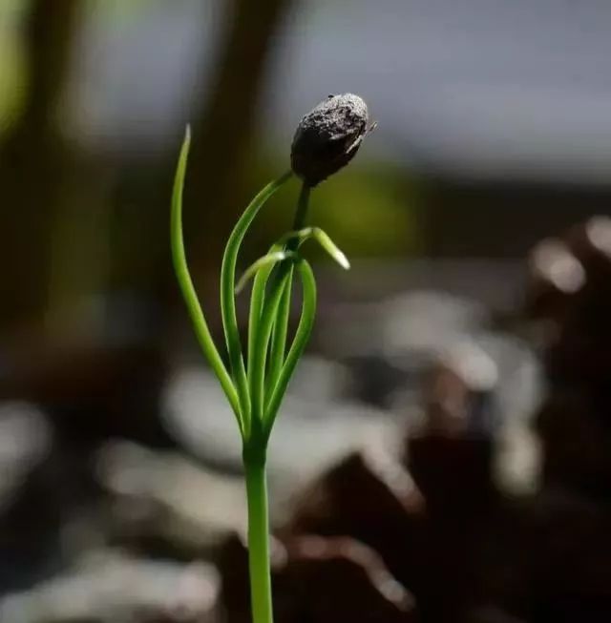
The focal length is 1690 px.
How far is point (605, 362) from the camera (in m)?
0.166
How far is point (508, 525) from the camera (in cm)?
17.3
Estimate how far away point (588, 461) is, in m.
0.165
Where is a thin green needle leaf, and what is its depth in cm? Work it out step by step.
Location: (190, 289)
Edges: (187, 126), (242, 432)
Size in pixels = √((242 - 187)² + (432 - 126)²) = 311 px
Physical size ≈ 2.3 cm
Distance = focal length · physical size / size in pixels = 1690 · 2.3 / 311 = 12.5 cm
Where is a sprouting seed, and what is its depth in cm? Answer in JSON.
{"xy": [328, 137], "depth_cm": 11.6}
